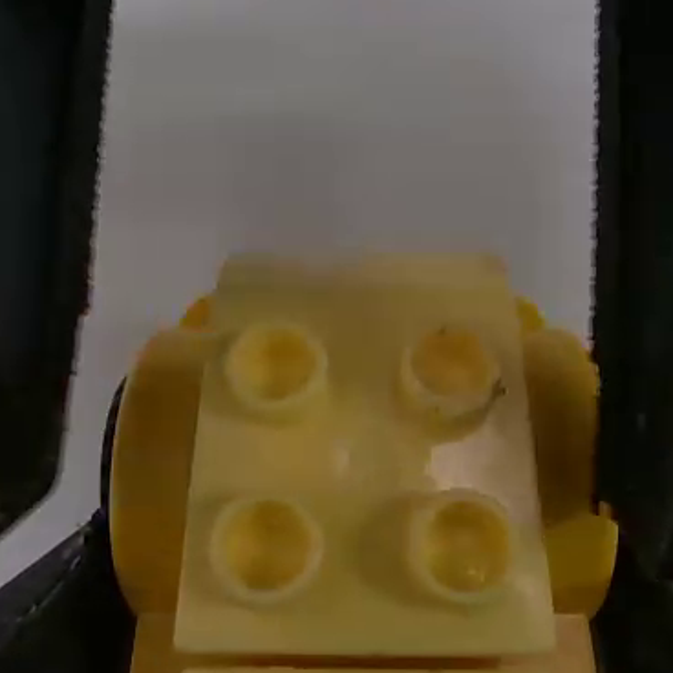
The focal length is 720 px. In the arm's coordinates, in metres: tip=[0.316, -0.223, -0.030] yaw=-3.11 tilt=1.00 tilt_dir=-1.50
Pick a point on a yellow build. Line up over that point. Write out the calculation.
Yellow build: pixel (359, 463)
Spot straight below the gripper: (352, 554)
Offset right in the picture ≈ 0.003 m
Offset up in the picture ≈ 0.003 m
Picture right, in the arm's axes = (cos(yaw), sin(yaw)) = (cos(-3.11), sin(-3.11)) = (-1.000, -0.032)
Picture up, in the arm's axes = (-sin(yaw), cos(yaw)) = (0.032, -1.000)
Move = offset right × picture right + offset up × picture up = 0.003 × (-1.000, -0.032) + 0.003 × (0.032, -1.000) = (-0.003, -0.003) m
New position = tip + move = (0.316, -0.223) + (-0.003, -0.003) = (0.313, -0.226) m
Length of the move = √((-0.003)² + (-0.003)²) = 0.004 m
Lined up already (within 0.02 m)? 0.004 < 0.02, so yes
